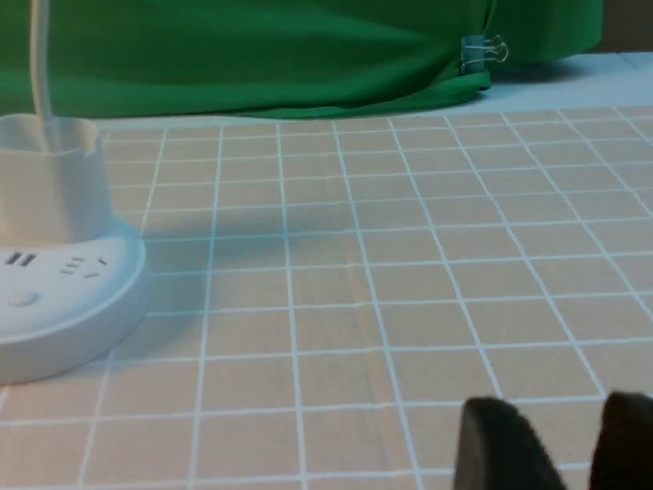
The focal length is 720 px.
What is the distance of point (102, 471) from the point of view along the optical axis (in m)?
0.305

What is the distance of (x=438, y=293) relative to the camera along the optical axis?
0.416 m

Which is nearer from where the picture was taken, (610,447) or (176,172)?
(610,447)

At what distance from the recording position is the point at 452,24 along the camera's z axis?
0.623 m

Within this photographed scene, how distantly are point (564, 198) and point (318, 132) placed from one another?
0.200 meters

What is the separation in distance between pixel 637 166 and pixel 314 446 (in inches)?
13.90

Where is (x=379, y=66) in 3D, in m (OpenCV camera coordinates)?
(0.045, -0.152, 0.628)

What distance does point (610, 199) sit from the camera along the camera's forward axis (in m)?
0.505

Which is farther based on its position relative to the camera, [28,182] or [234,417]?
[28,182]

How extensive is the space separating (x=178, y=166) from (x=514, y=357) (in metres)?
0.297

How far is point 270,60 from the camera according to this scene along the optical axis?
0.617 meters

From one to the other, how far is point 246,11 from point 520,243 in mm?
301

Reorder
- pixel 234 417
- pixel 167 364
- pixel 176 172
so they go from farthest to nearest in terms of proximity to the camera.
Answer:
pixel 176 172, pixel 167 364, pixel 234 417

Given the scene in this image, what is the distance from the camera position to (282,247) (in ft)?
1.490

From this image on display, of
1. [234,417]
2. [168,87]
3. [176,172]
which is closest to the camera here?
[234,417]

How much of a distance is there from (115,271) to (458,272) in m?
0.197

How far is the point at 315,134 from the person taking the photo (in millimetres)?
595

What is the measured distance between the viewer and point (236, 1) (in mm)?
595

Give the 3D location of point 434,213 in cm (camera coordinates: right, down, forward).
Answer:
(7.1, -2.1, 49.0)

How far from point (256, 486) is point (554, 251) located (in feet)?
0.805

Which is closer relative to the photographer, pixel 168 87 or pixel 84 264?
pixel 84 264

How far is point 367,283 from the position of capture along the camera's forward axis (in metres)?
0.424

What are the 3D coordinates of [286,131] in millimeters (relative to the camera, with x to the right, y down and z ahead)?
(-34, -94, 602)
